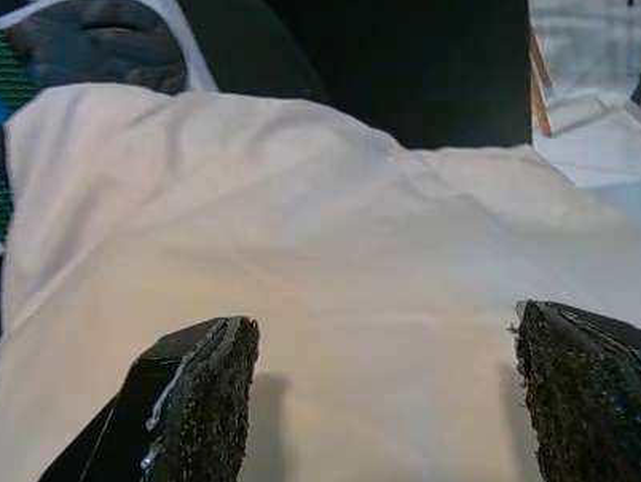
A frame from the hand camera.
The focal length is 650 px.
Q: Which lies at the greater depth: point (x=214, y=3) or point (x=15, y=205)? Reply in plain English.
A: The more distant is point (x=214, y=3).
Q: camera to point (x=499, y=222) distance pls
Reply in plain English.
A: 22.4 cm from the camera.
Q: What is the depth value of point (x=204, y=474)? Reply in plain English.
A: The camera is 8.0 cm from point (x=204, y=474).
